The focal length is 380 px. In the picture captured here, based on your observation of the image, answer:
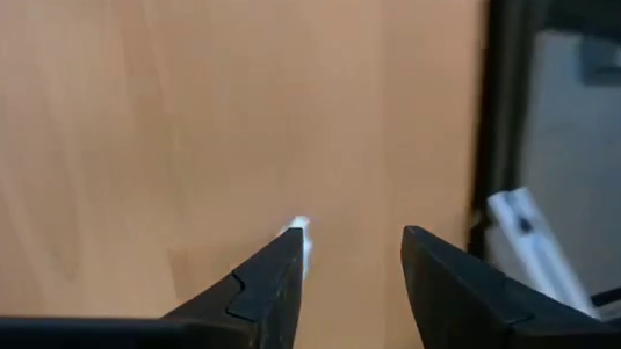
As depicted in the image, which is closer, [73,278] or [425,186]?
[73,278]

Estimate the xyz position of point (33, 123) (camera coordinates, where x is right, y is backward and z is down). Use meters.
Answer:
(-0.091, -0.122, -0.017)

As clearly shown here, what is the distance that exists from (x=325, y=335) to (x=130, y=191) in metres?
0.112

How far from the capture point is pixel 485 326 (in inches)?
2.37

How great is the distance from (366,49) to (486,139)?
0.081 m

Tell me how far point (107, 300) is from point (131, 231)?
3.0 cm

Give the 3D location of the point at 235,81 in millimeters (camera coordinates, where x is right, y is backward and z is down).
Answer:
(-28, -141, -35)

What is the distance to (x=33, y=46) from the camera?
117 millimetres

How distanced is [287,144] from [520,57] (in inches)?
4.78

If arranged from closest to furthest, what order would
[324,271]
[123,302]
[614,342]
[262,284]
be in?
[614,342] → [262,284] → [123,302] → [324,271]

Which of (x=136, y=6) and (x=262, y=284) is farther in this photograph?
(x=136, y=6)

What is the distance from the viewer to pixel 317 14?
5.74 inches

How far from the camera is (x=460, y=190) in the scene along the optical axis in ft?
0.626

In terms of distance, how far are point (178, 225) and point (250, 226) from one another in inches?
1.12

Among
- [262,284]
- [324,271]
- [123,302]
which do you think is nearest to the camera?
[262,284]

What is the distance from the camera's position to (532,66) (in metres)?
0.184

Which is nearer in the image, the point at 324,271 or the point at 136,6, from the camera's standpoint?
the point at 136,6

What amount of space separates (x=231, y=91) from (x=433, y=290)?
0.329 ft

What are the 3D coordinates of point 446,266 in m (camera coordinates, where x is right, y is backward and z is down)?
(0.028, -0.076, 0.019)

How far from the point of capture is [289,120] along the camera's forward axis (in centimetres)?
15.1

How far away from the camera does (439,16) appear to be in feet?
0.539

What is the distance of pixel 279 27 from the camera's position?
5.58 inches

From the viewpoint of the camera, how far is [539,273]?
177 millimetres
